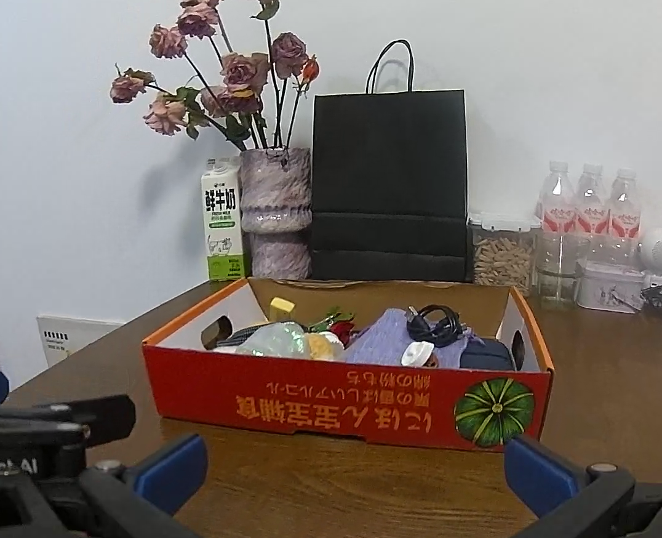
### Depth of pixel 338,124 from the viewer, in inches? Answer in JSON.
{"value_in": 28.5}

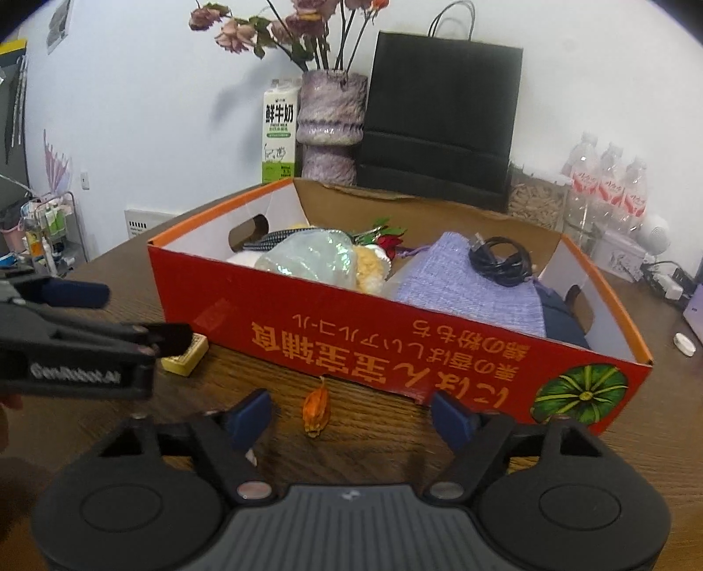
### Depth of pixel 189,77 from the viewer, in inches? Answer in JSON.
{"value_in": 25.4}

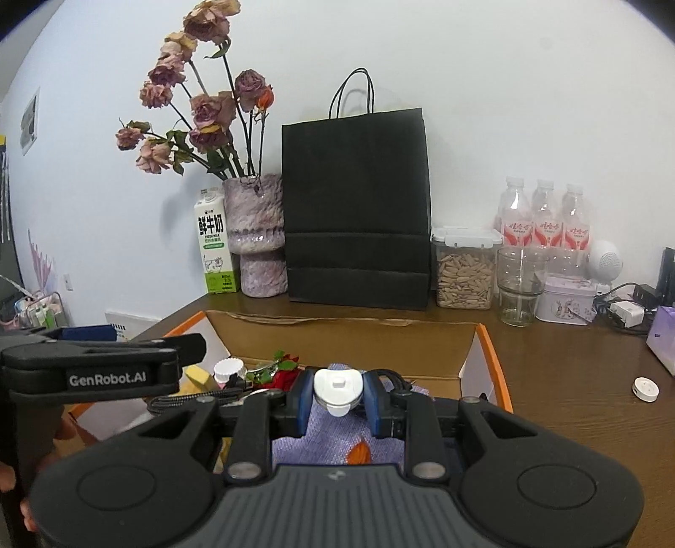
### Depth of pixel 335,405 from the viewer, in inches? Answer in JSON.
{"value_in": 4.7}

